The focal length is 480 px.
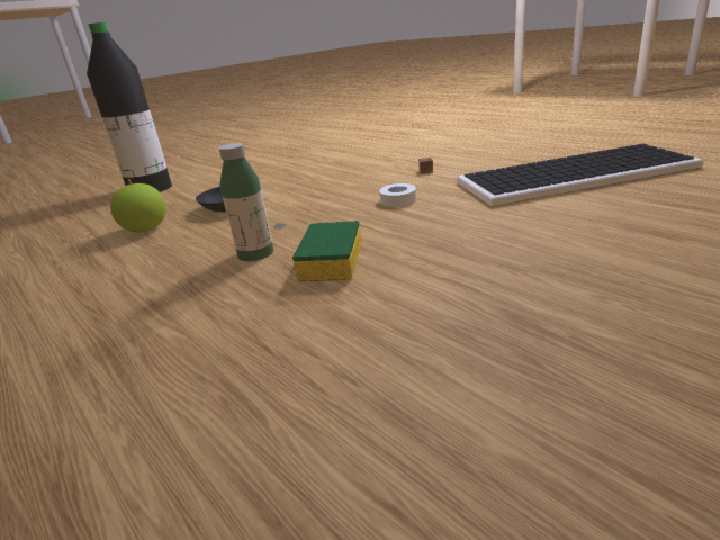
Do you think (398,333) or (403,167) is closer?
(398,333)

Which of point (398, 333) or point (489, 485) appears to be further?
point (398, 333)

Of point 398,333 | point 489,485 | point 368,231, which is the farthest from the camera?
point 368,231

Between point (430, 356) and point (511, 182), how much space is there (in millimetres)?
425

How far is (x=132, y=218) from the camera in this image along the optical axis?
2.401 feet

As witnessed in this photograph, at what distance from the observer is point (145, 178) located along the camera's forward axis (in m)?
0.948

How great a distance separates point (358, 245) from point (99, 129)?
1700 mm

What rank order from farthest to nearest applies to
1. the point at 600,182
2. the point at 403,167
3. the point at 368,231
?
the point at 403,167, the point at 600,182, the point at 368,231

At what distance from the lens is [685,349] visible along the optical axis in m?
0.386

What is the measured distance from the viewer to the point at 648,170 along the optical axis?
0.736m

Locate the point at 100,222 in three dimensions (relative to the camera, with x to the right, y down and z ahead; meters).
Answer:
(-0.457, -0.084, 0.842)

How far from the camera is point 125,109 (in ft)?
2.918

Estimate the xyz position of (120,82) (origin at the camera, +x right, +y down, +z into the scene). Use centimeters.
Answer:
(-43.6, -34.2, 87.1)

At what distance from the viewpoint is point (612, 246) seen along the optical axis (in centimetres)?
55.5

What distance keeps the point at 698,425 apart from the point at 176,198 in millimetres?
870

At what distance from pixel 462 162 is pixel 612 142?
0.985 ft

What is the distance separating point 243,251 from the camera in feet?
2.043

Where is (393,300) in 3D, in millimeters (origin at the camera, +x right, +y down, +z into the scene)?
(35, 32, 501)

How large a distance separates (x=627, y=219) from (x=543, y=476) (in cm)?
43.7

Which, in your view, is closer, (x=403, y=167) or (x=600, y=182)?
(x=600, y=182)

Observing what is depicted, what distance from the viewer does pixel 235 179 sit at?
1.904 ft

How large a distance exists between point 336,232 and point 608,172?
44.7 cm

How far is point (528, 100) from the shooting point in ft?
4.702
